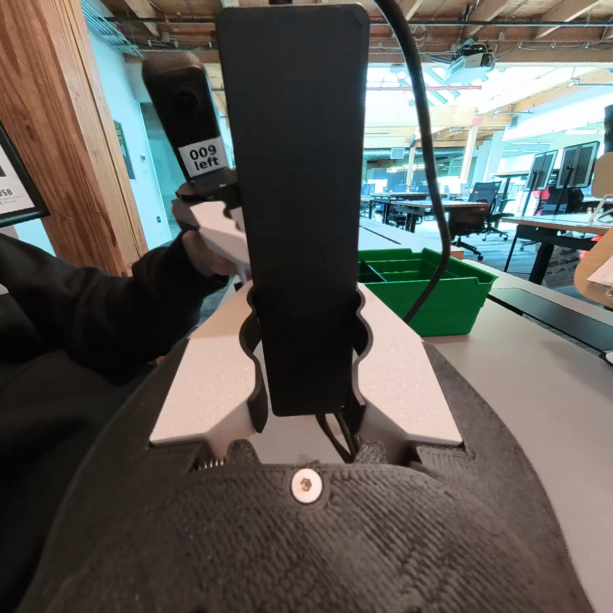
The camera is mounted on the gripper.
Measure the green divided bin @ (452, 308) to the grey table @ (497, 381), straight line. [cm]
It's about 11.6 cm.

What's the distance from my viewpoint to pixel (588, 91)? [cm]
About 478.5 cm.

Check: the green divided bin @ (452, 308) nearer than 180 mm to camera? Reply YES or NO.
NO

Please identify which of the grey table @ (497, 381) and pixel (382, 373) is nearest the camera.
Pixel (382, 373) is closest.

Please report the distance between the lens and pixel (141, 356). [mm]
355 mm from the camera.

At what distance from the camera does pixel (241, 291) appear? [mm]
Maybe 119 mm.

